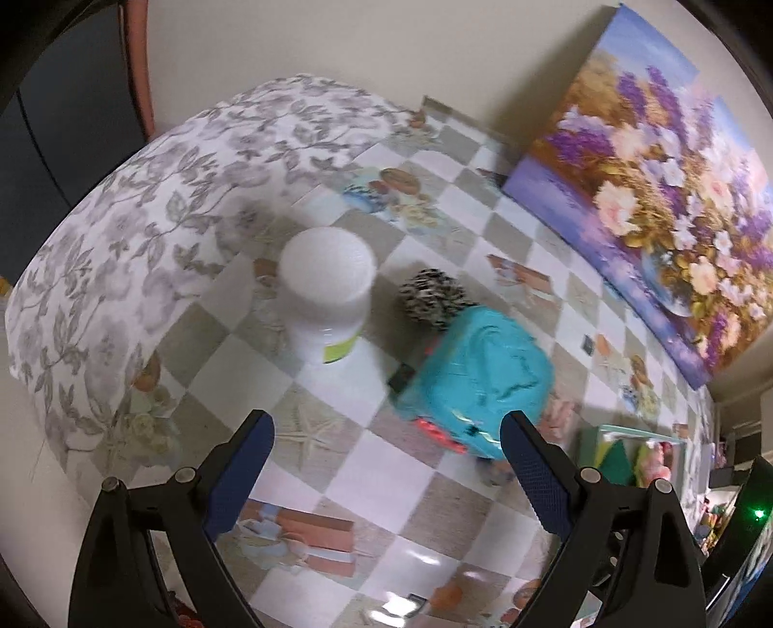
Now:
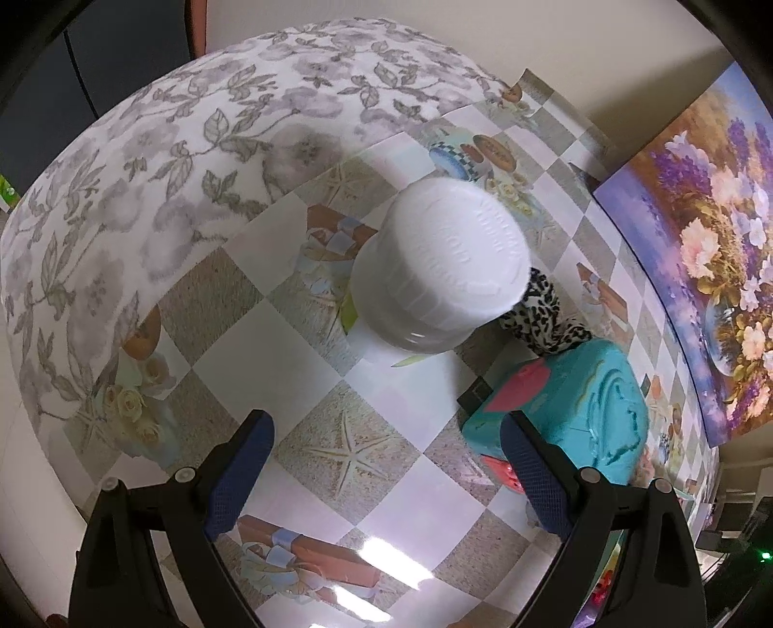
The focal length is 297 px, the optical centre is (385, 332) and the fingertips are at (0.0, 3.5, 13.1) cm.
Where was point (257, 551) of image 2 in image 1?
[251, 528]
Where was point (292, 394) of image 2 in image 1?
[260, 396]
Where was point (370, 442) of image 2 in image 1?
[322, 424]
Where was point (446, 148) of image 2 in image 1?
[356, 189]
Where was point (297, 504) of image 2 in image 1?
[275, 480]
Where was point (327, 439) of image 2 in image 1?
[289, 425]
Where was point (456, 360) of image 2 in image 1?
[382, 353]
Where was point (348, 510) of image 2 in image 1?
[315, 481]
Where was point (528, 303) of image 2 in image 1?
[419, 296]
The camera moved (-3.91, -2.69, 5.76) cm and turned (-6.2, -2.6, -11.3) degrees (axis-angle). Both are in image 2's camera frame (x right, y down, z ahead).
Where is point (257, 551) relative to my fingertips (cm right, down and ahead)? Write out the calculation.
Match in image 1: (251, 528)
Lens distortion: too large to triangulate
Depth by eye ≈ 12.9 cm
Right of the camera ≈ -7.6 cm
Down from the camera ≈ 13.1 cm
Offset = (right, down, depth) − fingertips = (-7.6, 13.1, 12.9) − (0.0, 3.5, 13.1) = (-7.6, 9.6, -0.2) cm
Between the fingers? no
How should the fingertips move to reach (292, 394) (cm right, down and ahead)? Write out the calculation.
Match in image 1: (260, 396)
Lens distortion: small
Corrected for the turn = (260, 396) rotated by (6.2, 2.6, 11.3) degrees = (270, 339)
Shift in y = 339 − 394 = -55 px
Pixels from centre = 339 − 332 = 7 px
Depth = (focal length × move down − pixels from centre × move ahead) ÷ shift = (297 × (-2.69) − 7 × 5.76) ÷ (-55) = (-798.93 − 40.32) ÷ (-55) = -839.25 ÷ (-55) = 15.3 cm
Right of the camera ≈ -5.0 cm
Down from the camera ≈ 3.4 cm
Offset = (right, down, depth) − fingertips = (-5.0, 3.4, 15.3) − (0.0, 3.5, 13.1) = (-5.0, -0.1, 2.2) cm
Between the fingers? no
